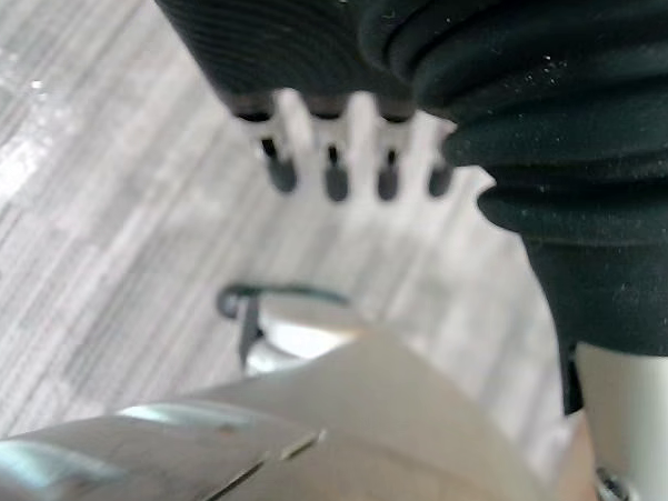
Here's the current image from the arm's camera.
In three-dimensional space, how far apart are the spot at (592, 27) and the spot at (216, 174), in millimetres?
499 millimetres
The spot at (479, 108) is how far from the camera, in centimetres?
6.0 centimetres
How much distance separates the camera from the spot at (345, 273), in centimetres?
50.4 centimetres
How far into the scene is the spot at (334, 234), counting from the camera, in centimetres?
50.7 centimetres
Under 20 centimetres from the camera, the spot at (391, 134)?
yes
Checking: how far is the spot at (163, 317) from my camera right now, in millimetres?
470 millimetres
